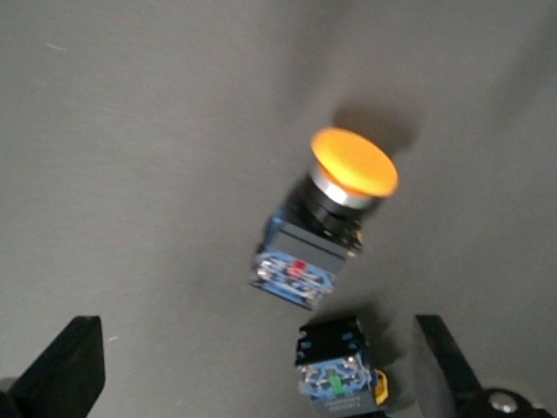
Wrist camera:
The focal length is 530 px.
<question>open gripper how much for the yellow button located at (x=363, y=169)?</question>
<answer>Something like 40 millimetres.</answer>
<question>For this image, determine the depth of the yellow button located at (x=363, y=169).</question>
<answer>221 millimetres, roughly.</answer>
